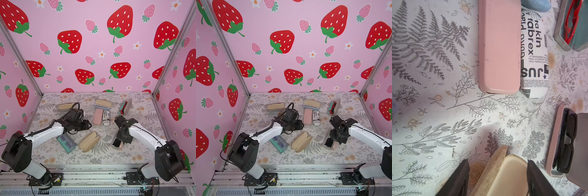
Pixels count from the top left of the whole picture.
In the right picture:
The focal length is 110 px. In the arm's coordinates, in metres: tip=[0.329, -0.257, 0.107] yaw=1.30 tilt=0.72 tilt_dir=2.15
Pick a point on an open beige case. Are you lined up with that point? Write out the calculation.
Open beige case: at (509, 173)
Going straight down, the gripper lands at: (471, 137)
Gap right in the image ≈ 0.067 m
Gap up in the image ≈ -0.066 m
Image right, in the arm's axes = (cos(yaw), sin(yaw)) = (cos(1.30), sin(1.30)) = (0.267, 0.964)
Image up, in the arm's axes = (-sin(yaw), cos(yaw)) = (-0.964, 0.267)
Move = gap right × image right + gap up × image up = 0.067 × (0.267, 0.964) + (-0.066) × (-0.964, 0.267) = (0.082, 0.047) m
Goal = tip + move = (0.329, -0.257) + (0.082, 0.047) = (0.411, -0.210) m
Distance to move = √(0.082² + 0.047²) = 0.095 m
Lined up (within 0.02 m)? 0.095 ≥ 0.02, so no
